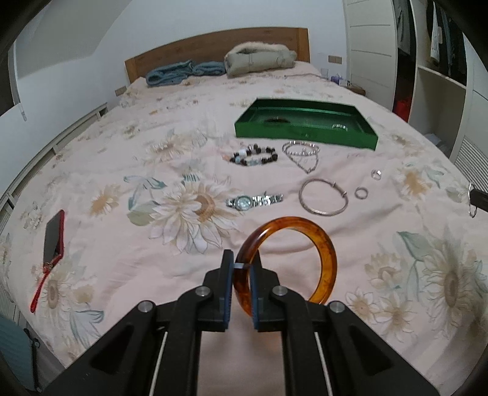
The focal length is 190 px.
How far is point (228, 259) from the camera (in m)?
0.106
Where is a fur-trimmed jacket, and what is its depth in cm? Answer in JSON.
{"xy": [259, 58], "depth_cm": 104.7}
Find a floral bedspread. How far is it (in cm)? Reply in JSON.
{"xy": [152, 183], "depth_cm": 29.2}
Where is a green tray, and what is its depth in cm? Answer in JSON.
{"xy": [305, 134], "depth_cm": 33.1}
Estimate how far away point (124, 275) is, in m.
0.174
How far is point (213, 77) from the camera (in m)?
1.217
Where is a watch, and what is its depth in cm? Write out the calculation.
Position in the image: (253, 201)
Opposite edges: (226, 203), (281, 201)
Size in the image = sqrt((281 - 226)^2 + (203 - 201)^2) = 55 px
Real size: about 7.0 cm
Distance from the camera = focal length * real size / size in the image = 190 * 7.0 / 55 = 24.2 cm
